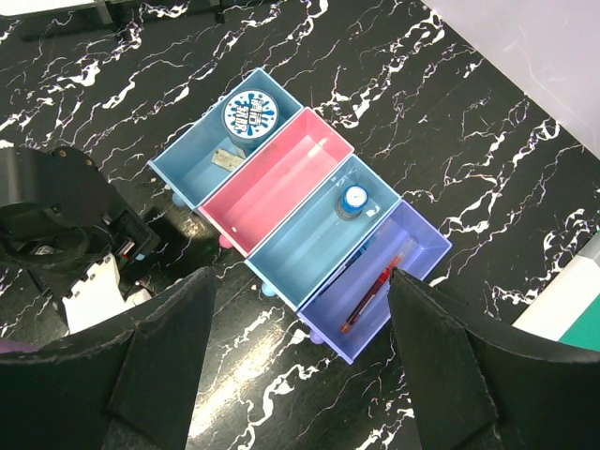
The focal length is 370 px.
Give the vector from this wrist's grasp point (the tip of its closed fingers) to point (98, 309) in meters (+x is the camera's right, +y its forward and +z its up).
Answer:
(-0.167, 0.152, -0.047)

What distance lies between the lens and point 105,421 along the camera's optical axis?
0.068 meters

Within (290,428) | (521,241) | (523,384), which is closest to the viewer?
(523,384)

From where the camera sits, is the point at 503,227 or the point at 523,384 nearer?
the point at 523,384

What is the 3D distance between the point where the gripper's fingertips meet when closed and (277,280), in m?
0.303

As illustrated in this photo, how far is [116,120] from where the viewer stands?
480 millimetres

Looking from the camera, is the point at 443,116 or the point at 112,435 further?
the point at 443,116

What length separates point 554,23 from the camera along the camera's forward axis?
408 millimetres

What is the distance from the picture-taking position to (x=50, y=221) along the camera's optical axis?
0.783 ft

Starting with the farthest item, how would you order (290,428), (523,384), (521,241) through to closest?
(521,241) → (290,428) → (523,384)

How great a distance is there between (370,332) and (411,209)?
13.8cm

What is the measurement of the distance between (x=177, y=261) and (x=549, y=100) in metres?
0.528

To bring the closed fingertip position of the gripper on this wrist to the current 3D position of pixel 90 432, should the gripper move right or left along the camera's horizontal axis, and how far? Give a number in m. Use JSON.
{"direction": "left", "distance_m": 0.037}

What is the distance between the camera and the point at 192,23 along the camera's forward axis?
50.4cm

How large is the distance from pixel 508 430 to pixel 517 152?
510 mm

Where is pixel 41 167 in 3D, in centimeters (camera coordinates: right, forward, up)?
(-16.2, 22.4, 3.8)

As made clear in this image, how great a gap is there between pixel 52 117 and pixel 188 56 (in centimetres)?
19.6

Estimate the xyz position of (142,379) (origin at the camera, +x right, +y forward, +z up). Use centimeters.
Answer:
(-3.7, 8.3, -3.4)

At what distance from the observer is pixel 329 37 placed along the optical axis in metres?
0.506

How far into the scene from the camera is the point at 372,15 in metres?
0.513

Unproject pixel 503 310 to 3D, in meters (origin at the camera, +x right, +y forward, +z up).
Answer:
(0.250, 0.454, -0.102)

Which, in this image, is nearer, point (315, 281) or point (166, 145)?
point (315, 281)

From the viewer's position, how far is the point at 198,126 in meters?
0.410

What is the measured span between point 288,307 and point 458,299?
212mm

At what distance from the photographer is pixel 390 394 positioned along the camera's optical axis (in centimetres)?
43.6

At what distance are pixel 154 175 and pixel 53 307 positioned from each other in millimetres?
201

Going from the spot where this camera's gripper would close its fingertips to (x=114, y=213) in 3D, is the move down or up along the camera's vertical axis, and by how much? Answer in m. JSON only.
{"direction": "up", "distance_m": 0.034}
